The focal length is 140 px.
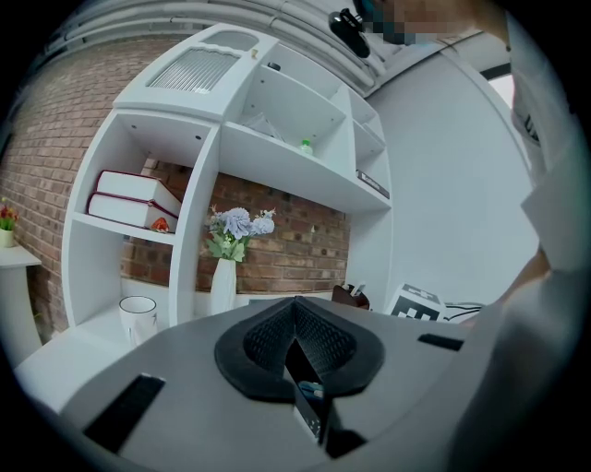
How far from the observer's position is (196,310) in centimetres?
37.0

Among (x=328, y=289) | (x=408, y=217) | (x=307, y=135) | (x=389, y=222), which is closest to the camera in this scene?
(x=408, y=217)

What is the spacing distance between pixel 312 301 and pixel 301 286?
1.985ft

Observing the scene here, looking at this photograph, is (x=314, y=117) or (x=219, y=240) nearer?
(x=219, y=240)

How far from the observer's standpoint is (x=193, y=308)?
0.33m

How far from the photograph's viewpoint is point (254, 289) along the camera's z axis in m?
0.55

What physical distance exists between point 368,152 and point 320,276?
724mm

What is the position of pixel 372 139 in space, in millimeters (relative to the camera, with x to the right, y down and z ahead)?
(382, -443, 549)

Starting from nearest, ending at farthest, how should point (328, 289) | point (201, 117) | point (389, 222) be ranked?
1. point (201, 117)
2. point (389, 222)
3. point (328, 289)

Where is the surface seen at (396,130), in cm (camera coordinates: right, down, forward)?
(56.0, -54.9, 55.4)

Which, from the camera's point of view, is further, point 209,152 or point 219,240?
point 219,240

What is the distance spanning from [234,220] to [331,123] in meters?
0.58

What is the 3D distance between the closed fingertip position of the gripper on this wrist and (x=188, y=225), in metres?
0.24

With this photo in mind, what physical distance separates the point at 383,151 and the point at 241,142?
699 millimetres

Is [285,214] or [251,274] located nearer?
[251,274]

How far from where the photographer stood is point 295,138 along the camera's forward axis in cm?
61.4

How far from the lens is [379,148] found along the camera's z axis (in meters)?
0.60

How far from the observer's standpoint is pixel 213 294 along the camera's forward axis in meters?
0.34

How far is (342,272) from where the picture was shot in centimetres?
79.7

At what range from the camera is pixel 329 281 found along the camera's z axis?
0.74 m

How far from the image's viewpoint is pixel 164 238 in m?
0.19

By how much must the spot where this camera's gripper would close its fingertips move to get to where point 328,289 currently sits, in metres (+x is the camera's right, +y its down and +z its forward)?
(0.188, 0.284, 0.630)

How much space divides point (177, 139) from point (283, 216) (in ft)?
1.58

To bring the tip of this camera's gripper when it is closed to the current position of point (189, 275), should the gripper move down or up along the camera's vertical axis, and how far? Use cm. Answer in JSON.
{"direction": "down", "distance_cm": 5.2}

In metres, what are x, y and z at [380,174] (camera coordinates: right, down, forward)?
(0.438, -0.283, 0.604)

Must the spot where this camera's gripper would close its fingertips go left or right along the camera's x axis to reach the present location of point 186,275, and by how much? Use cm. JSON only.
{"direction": "left", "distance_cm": 23.5}

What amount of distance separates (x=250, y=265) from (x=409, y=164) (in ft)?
2.79
